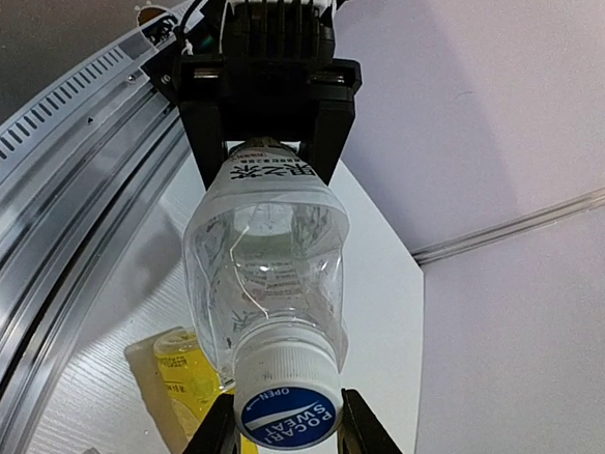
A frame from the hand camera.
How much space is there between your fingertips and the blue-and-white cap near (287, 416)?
roughly 1.5cm

